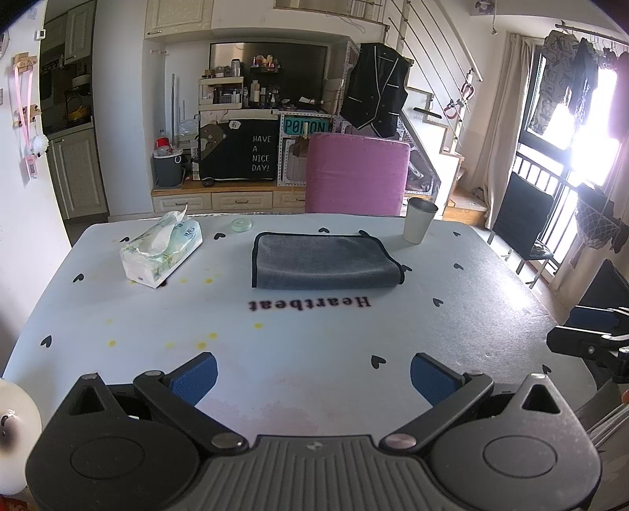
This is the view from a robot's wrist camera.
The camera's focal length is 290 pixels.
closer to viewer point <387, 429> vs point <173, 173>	point <387, 429>
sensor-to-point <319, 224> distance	0.75 m
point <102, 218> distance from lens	2.01 m
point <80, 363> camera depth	0.35 m
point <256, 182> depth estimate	2.18 m
